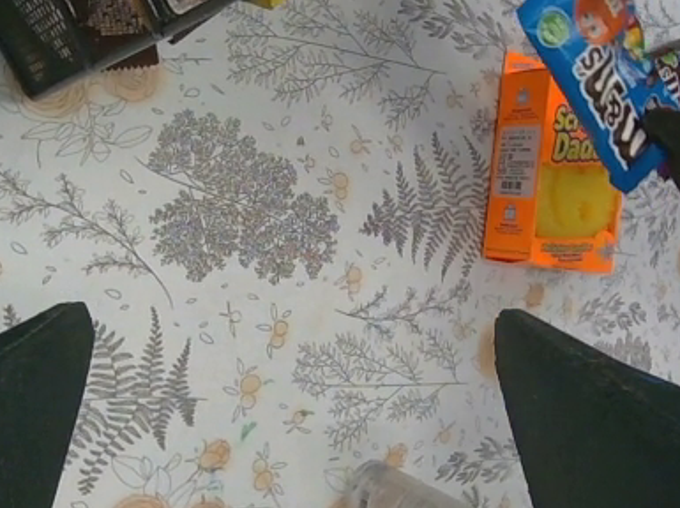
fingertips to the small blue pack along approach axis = 21.7 centimetres
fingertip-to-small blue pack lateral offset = right by 13.9 centimetres
